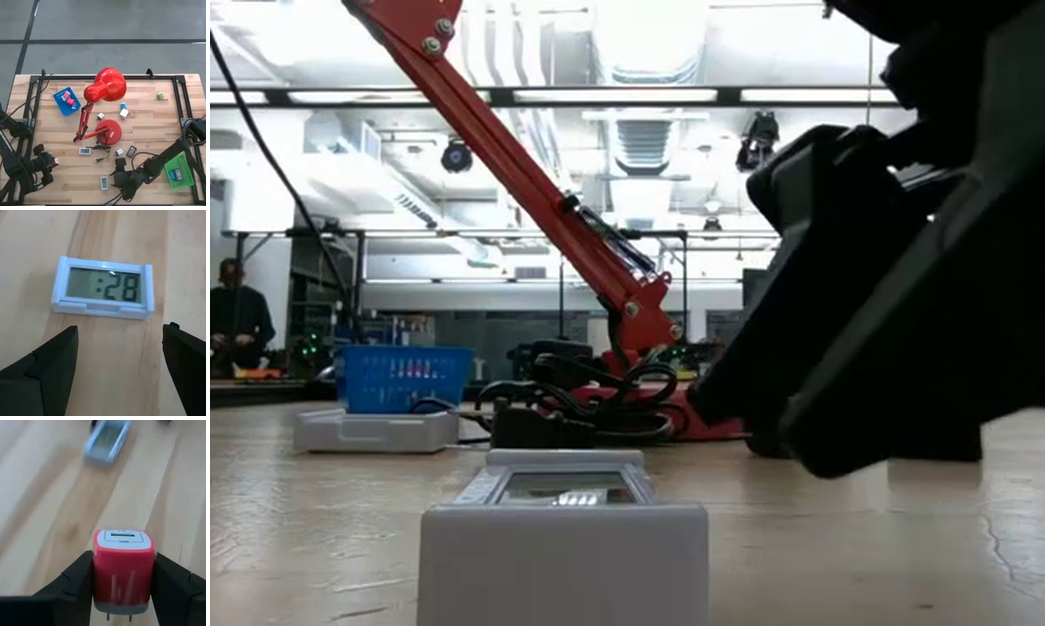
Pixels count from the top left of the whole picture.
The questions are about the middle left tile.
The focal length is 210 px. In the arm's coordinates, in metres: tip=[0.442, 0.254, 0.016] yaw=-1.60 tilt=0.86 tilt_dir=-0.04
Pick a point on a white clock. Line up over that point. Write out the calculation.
White clock: pixel (103, 287)
Where the gripper would land: (121, 350)
Gap right in the image ≈ -0.012 m
Gap up in the image ≈ 0.036 m
Image right, in the arm's axes = (cos(yaw), sin(yaw)) = (cos(-1.60), sin(-1.60)) = (-0.029, -1.000)
Image up, in the arm's axes = (-sin(yaw), cos(yaw)) = (1.000, -0.029)
Move = gap right × image right + gap up × image up = -0.012 × (-0.029, -1.000) + 0.036 × (1.000, -0.029) = (0.036, 0.011) m
Target = tip + move = (0.442, 0.254) + (0.036, 0.011) = (0.478, 0.265) m
Distance to move = √(0.036² + 0.011²) = 0.038 m
Lined up before moving (within 0.02 m)? 0.038 ≥ 0.02, so no
